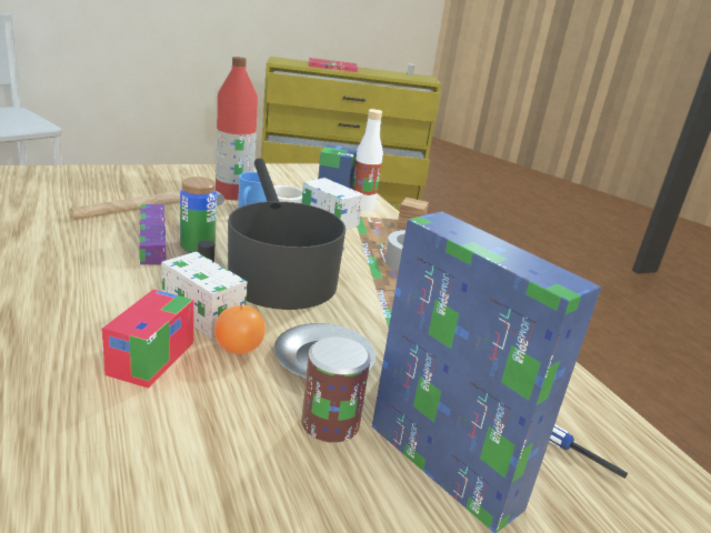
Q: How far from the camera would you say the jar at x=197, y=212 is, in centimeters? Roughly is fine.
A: 111 cm
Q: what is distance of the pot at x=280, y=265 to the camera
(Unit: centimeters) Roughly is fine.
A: 98 cm
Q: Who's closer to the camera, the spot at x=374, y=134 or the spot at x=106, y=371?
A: the spot at x=106, y=371
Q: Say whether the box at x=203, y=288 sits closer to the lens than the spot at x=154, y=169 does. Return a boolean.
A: true
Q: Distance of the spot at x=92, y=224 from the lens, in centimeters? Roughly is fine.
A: 121 cm
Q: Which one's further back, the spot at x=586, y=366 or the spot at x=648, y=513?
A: the spot at x=586, y=366
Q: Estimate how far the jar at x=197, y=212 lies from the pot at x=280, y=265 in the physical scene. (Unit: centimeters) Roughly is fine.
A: 24 cm
